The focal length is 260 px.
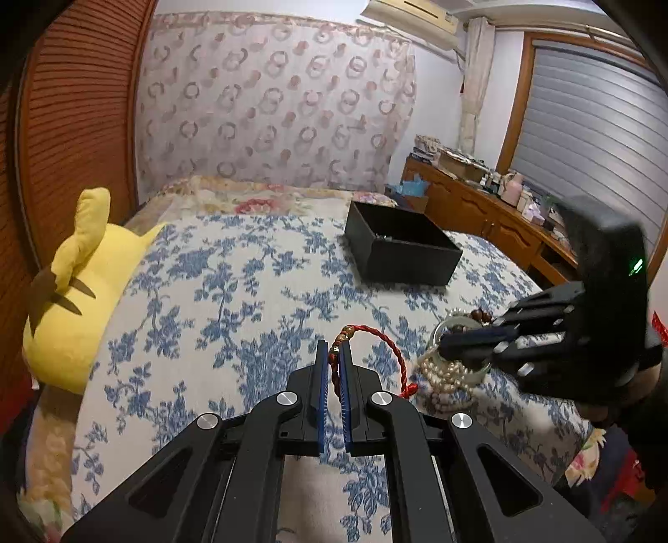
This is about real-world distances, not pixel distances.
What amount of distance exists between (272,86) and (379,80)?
89.5 centimetres

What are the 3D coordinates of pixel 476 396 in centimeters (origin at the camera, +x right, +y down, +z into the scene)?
(13.3, 10.4, 19.5)

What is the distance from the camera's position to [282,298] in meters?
0.257

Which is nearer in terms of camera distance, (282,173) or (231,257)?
(231,257)

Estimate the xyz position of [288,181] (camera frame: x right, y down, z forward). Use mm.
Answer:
(-386, -883, 2064)

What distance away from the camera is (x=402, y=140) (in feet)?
6.834

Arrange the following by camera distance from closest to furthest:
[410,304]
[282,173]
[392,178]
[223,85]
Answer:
1. [410,304]
2. [223,85]
3. [282,173]
4. [392,178]

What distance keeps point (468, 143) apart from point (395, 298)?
227.1cm

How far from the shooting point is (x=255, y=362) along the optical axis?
0.191m

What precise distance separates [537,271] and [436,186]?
3.544 ft

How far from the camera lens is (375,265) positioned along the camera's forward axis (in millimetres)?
296

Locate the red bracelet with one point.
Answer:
(378, 346)

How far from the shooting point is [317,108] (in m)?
1.722

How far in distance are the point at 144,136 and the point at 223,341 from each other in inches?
87.70

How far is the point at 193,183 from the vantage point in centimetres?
111.6

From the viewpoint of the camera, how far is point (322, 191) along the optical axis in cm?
143.9

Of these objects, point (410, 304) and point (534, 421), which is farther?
point (410, 304)

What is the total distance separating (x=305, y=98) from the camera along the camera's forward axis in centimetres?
164.5
